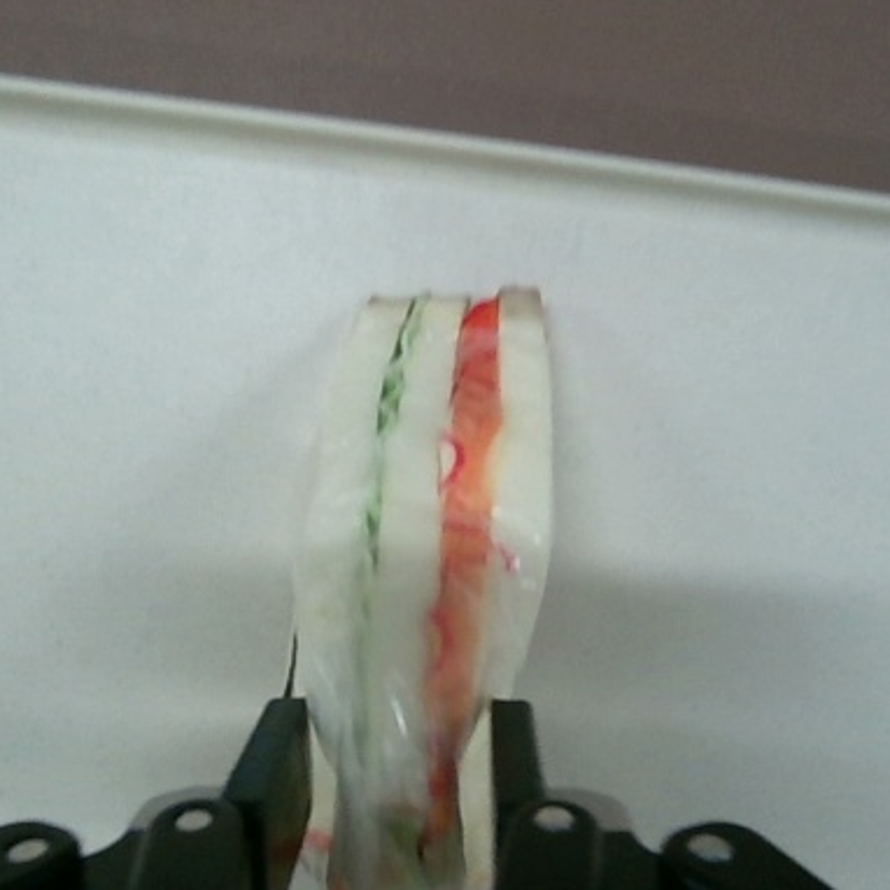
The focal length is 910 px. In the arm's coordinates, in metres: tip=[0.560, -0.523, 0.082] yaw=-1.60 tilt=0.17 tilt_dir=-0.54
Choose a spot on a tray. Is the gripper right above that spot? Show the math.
Tray: at (31, 318)
Where the gripper would land: (402, 746)
Offset right in the picture ≈ -0.093 m
Offset up in the picture ≈ 0.088 m
Picture right, in the arm's axes = (cos(yaw), sin(yaw)) = (cos(-1.60), sin(-1.60)) = (-0.029, -1.000)
Picture up, in the arm's axes = (-sin(yaw), cos(yaw)) = (1.000, -0.029)
Move = offset right × picture right + offset up × picture up = -0.093 × (-0.029, -1.000) + 0.088 × (1.000, -0.029) = (0.091, 0.090) m
Goal = tip + move = (0.560, -0.523) + (0.091, 0.090) = (0.651, -0.433) m
Distance to move = √(0.091² + 0.090²) = 0.128 m
Lined up (within 0.02 m)? 0.128 ≥ 0.02, so no
